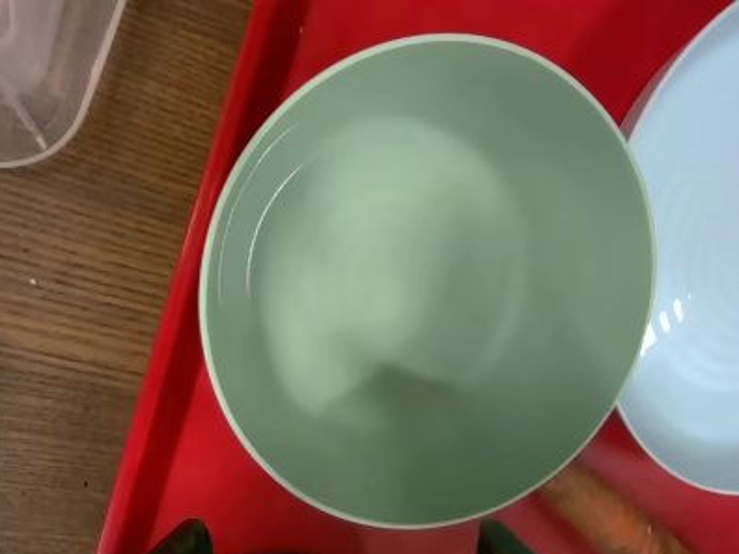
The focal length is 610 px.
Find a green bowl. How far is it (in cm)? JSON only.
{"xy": [428, 263], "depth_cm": 19.0}
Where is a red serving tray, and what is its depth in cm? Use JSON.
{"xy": [191, 476], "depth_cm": 18.8}
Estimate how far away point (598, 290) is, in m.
0.18
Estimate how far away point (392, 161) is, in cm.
17.8
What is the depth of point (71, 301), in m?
0.17
